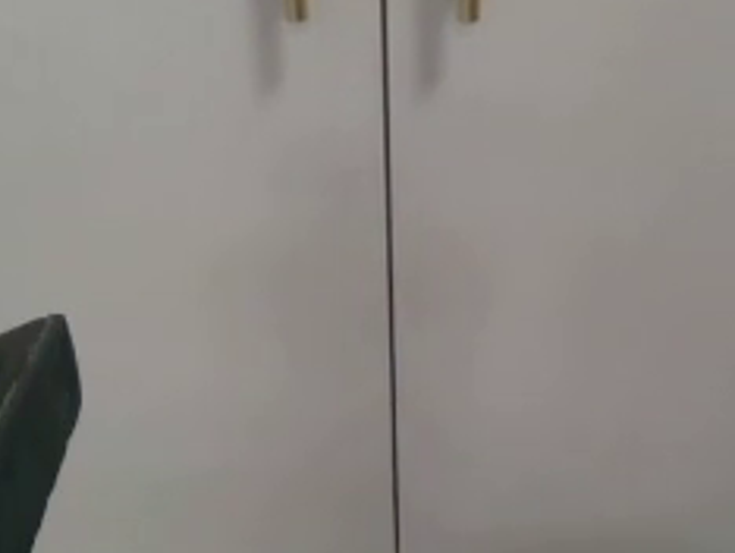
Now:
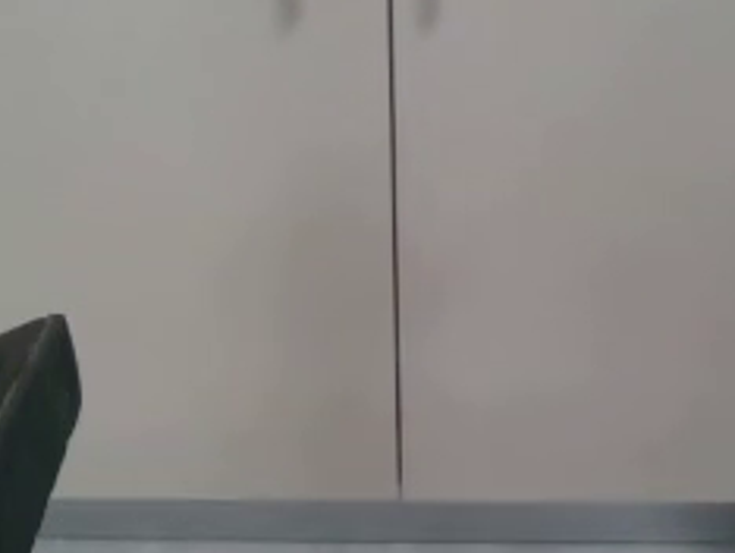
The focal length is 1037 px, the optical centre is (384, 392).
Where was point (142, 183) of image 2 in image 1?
[105, 260]
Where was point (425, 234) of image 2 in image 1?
[425, 313]
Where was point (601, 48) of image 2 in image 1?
[627, 113]
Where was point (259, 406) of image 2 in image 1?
[241, 494]
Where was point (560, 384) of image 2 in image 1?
[575, 471]
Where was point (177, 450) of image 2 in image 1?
[151, 539]
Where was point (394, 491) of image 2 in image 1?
out of view
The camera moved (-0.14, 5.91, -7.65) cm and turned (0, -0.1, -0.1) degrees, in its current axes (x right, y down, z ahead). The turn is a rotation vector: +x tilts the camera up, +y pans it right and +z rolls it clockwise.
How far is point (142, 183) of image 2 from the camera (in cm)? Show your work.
Same point in image 1: (105, 260)
Lens distortion: small
Corrected for the turn = (105, 260) rotated by (0, 0.1, 0.1) degrees = (107, 260)
Disparity in y = 260 − 183 = 77 px
Pixels from centre = 260 − 392 = -132 px
Depth = (focal length × move down − pixels from centre × move ahead) ÷ disparity = (1037 × 5.91 − (-132) × (-7.65)) ÷ 77 = (6128.67 − 1009.8) ÷ 77 = 5118.87 ÷ 77 = 66.5 cm
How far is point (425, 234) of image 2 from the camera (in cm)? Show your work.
Same point in image 1: (425, 313)
Lens distortion: small
Corrected for the turn = (425, 313) rotated by (0, 0.1, 0.1) degrees = (427, 313)
Disparity in y = 313 − 234 = 79 px
Pixels from centre = 313 − 392 = -79 px
Depth = (focal length × move down − pixels from centre × move ahead) ÷ disparity = (1037 × 5.91 − (-79) × (-7.65)) ÷ 79 = (6128.67 − 604.35) ÷ 79 = 5524.32 ÷ 79 = 69.9 cm
